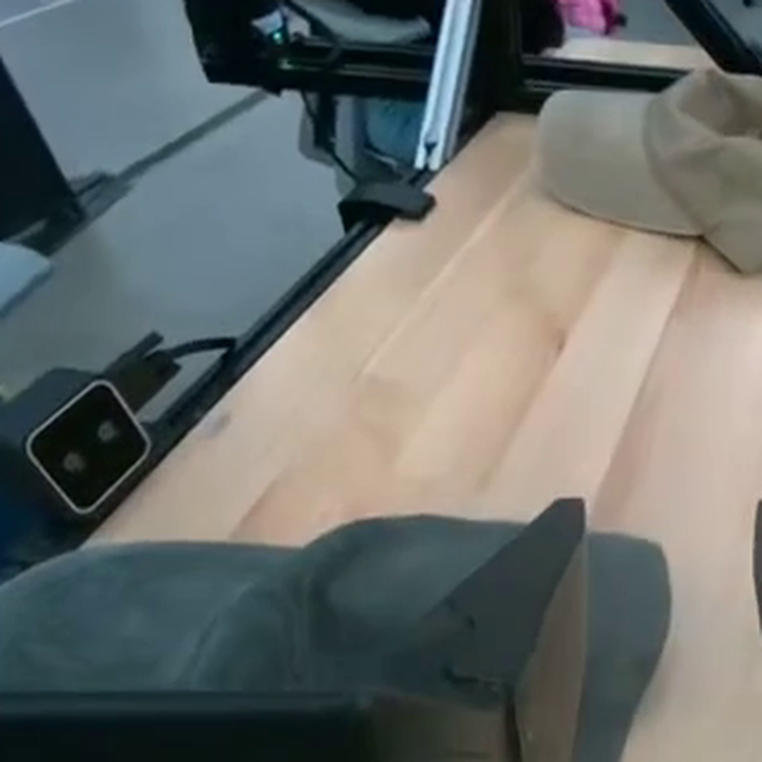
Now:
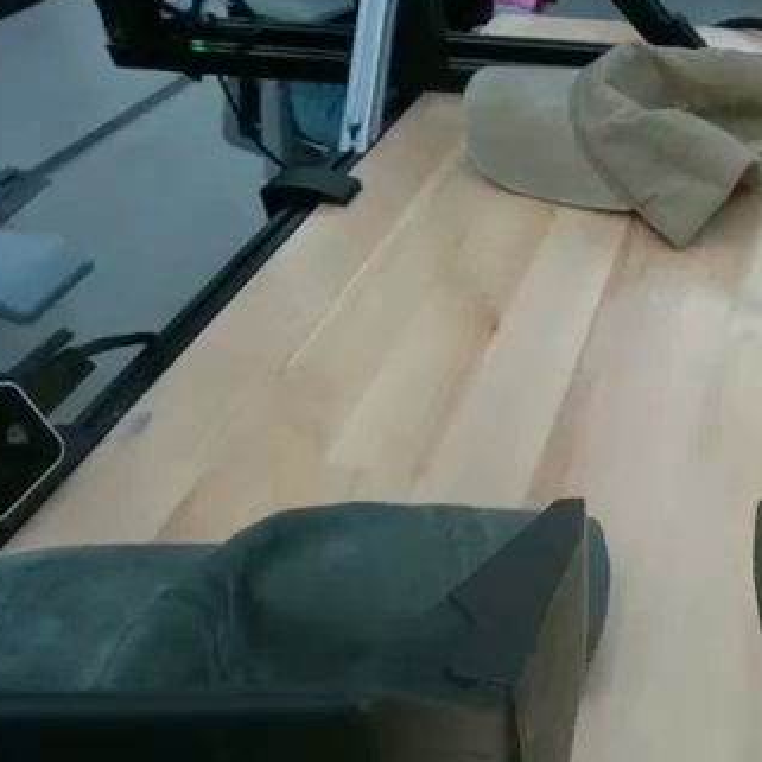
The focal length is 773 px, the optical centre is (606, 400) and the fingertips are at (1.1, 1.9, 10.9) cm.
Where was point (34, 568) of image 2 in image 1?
[117, 561]
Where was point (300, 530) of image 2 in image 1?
[374, 539]
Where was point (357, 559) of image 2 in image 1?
[428, 570]
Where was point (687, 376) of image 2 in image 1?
[751, 402]
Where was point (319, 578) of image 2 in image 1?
[392, 586]
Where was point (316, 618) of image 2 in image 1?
[387, 626]
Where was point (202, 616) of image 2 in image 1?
[281, 616]
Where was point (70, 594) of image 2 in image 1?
[155, 588]
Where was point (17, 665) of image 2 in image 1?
[108, 655]
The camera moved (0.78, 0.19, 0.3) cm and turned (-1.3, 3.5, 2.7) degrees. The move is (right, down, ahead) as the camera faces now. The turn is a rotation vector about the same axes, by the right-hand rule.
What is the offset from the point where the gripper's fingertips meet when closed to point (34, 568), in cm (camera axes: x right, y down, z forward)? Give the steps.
In image 1: (117, 561)
Lens distortion: small, but there's too little parallax to triangulate reliably
Depth ≈ 22.7 cm
Right of the camera ≈ -17.0 cm
Down from the camera ≈ 5.0 cm
From the fingertips = (right, down, depth) - fingertips = (-17.0, 5.0, 22.7) - (1.1, 1.9, 10.9) = (-18.1, 3.1, 11.8) cm
Between the fingers? no
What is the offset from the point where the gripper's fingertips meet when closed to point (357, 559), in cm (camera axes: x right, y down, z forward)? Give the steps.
In image 1: (428, 570)
Lens distortion: small
With the camera's turn undone = (428, 570) rotated by (1.3, -3.5, -2.7) degrees = (386, 564)
Shift in x = 386 - 357 = 29 px
Pixels from centre = 386 - 606 = -220 px
Depth = (focal length · move right - pixels from centre · move ahead) / shift = (773 · 0.78 - (-220) · 0.3) / 29 = (602.94 - (-66)) / 29 = 668.94 / 29 = 23.1 cm
Right of the camera = (x - centre x) · depth / focal length = (357 - 606) · 23.1 / 773 = -7.4 cm
Down from the camera = (y - centre y) · depth / focal length = (559 - 400) · 23.1 / 773 = 4.8 cm
From the fingertips = (right, down, depth) - fingertips = (-7.4, 4.8, 23.1) - (1.1, 1.9, 10.9) = (-8.5, 2.9, 12.2) cm
Between the fingers? no
